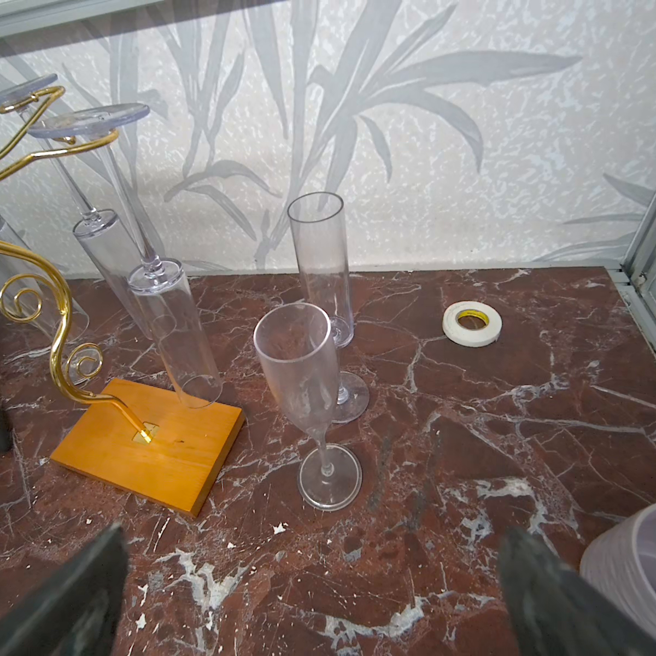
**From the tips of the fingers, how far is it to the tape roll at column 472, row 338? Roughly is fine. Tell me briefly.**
About 443 mm.

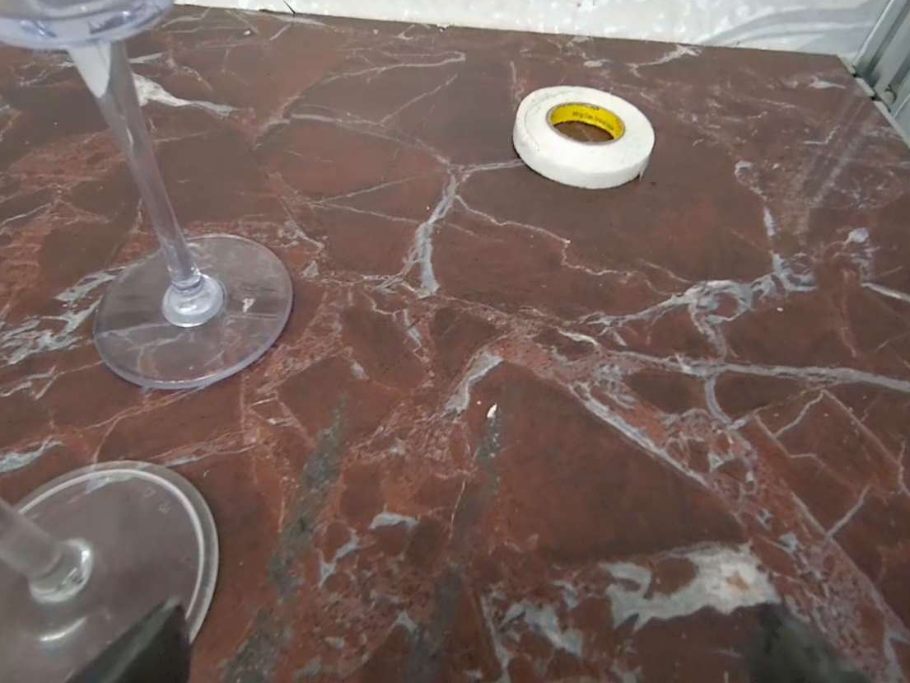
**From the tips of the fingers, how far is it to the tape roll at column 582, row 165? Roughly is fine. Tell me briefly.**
About 221 mm.

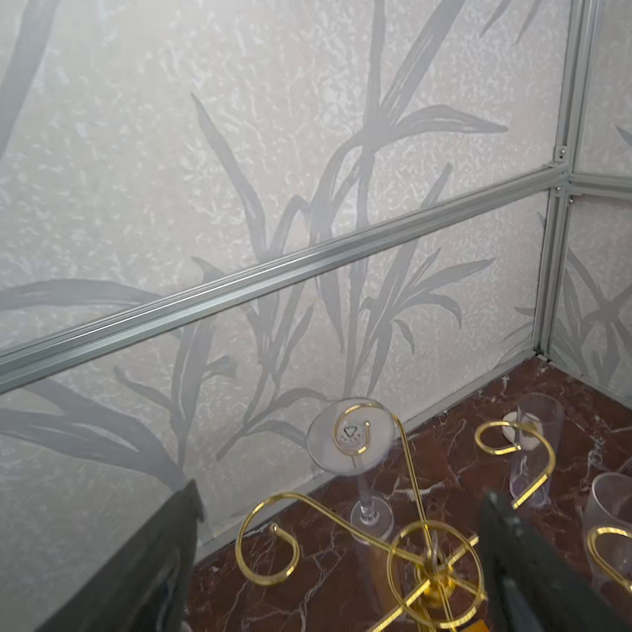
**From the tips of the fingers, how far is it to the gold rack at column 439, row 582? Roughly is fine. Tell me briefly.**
About 175 mm.

